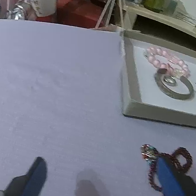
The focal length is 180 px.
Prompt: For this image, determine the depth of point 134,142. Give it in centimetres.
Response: About 18.1 centimetres.

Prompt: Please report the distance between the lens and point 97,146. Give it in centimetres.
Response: I'd say 17.0 centimetres.

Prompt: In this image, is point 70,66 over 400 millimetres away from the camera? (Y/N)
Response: N

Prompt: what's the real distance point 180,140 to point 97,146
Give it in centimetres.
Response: My estimate is 10.3 centimetres.

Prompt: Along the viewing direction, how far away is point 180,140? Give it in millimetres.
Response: Approximately 193 millimetres.

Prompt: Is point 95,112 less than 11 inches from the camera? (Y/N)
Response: Y

